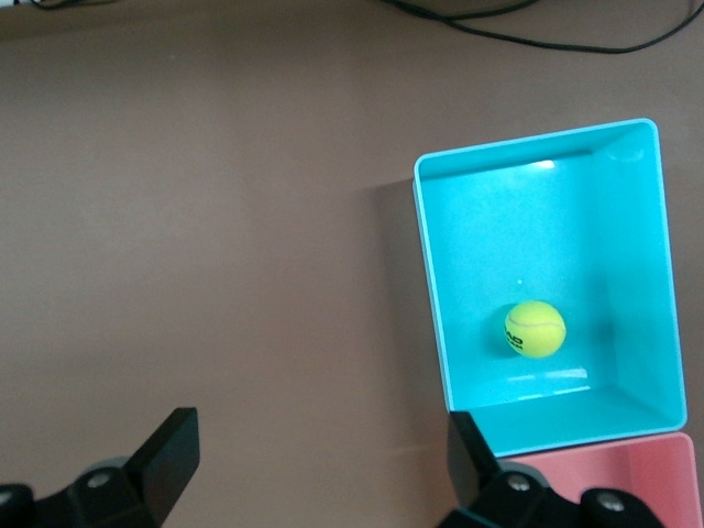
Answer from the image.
> I want to know how far the spot at pixel (237, 244) is from the camera. [mm]
around 526 millimetres
> Tell me the distance between the camera and the spot at pixel (582, 237). [mm]
around 518 millimetres
> which one is more distant the blue bin located at (433, 287) or the spot at pixel (323, 457)
the spot at pixel (323, 457)
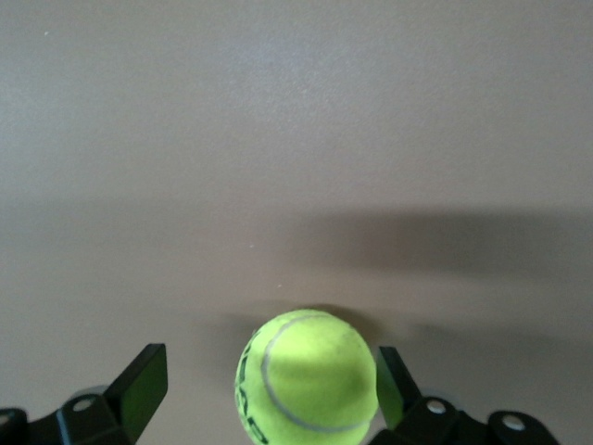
> I want to know how far the tennis ball located at (308, 378) is from the camera. [mm]
around 158 millimetres
> Tell me the distance between the camera and the spot at pixel (217, 401). [mm]
around 214 millimetres
